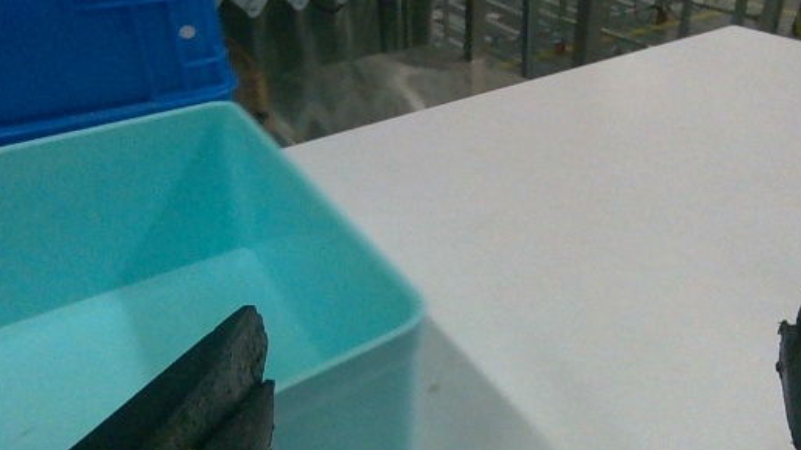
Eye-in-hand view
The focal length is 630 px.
What is the distance between the camera and the blue box at column 150, row 270? (in meters) Roughly is fine. 0.40 m
how far left or right do the fingers have to go to be in line with the blue box at column 150, row 270
(in meters) Roughly is fine. Left: 0.22 m
